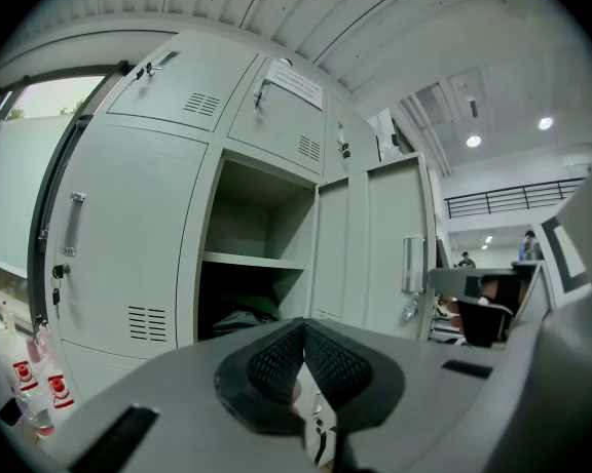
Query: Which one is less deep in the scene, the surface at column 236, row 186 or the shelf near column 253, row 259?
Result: The shelf near column 253, row 259.
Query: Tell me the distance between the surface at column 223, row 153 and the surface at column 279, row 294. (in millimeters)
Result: Roughly 455 mm.
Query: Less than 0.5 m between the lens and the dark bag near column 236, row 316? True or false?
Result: True.
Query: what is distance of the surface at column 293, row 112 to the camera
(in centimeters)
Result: Roughly 38.6 cm.
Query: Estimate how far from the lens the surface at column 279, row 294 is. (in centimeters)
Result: Roughly 52.1 cm.
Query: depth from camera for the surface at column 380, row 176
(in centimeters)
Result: Roughly 28.7 cm.
